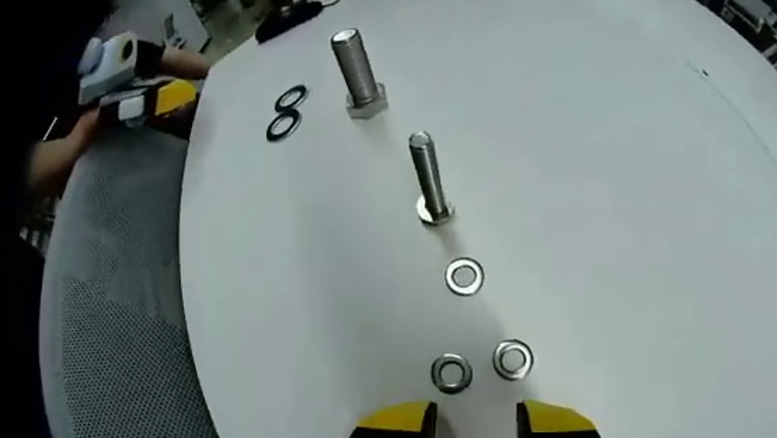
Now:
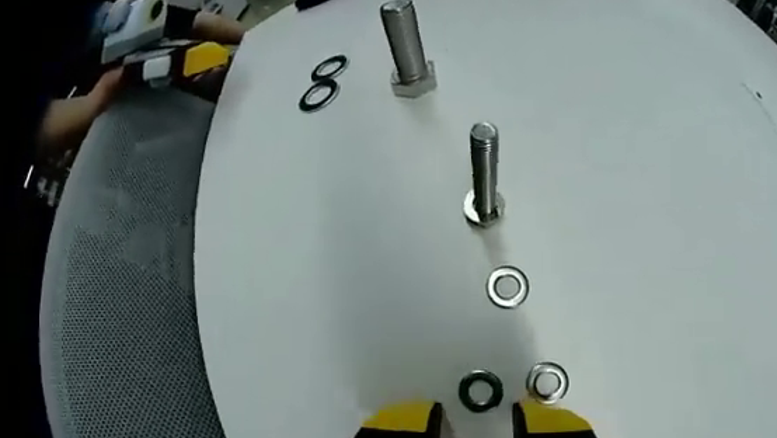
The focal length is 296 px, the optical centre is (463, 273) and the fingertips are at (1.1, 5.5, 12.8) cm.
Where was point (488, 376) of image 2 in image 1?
[457, 359]
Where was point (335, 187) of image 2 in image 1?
[304, 206]
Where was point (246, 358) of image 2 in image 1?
[239, 374]
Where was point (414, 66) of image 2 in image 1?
[365, 90]
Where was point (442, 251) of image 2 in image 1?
[403, 252]
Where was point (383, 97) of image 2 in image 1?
[340, 120]
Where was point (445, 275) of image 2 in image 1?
[407, 273]
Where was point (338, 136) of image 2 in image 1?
[304, 160]
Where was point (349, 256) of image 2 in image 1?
[322, 266]
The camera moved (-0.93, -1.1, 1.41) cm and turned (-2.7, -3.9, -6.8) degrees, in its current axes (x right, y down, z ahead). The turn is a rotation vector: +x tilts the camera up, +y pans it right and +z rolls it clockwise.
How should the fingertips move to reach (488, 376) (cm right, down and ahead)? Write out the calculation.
In image 1: (457, 359)
Lens distortion: small
Without the rotation = (457, 359) rotated by (2.7, 3.9, 6.8) degrees = (468, 344)
Shift in y = 344 - 376 = -32 px
Pixels from centre = 344 - 273 = 71 px
Depth = (focal length · move down - pixels from centre · move ahead) / shift = (296 · (-1.1) - 71 · 1.41) / (-32) = (-325.6 - 100.11) / (-32) = -425.71 / (-32) = 13.3 cm
Right of the camera ≈ 1.2 cm
Down from the camera ≈ 4.9 cm
Offset = (right, down, depth) - fingertips = (1.2, 4.9, 13.3) - (1.1, 5.5, 12.8) = (0.1, -0.6, 0.5) cm
Would closing now pinch that exact spot? maybe
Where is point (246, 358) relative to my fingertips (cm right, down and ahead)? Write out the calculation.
In image 1: (239, 374)
Lens distortion: significant, but it mostly cancels in the depth
Without the rotation = (239, 374) rotated by (2.7, 3.9, 6.8) degrees = (263, 330)
Shift in y = 330 - 358 = -28 px
Pixels from centre = 330 - 273 = 57 px
Depth = (focal length · move down - pixels from centre · move ahead) / shift = (296 · (-1.1) - 57 · 1.41) / (-28) = (-325.6 - 80.37) / (-28) = -405.97 / (-28) = 14.5 cm
Right of the camera ≈ -13.8 cm
Down from the camera ≈ 5.5 cm
Offset = (right, down, depth) - fingertips = (-13.8, 5.5, 14.5) - (1.1, 5.5, 12.8) = (-14.9, 0.0, 1.7) cm
Would closing now pinch that exact spot? no
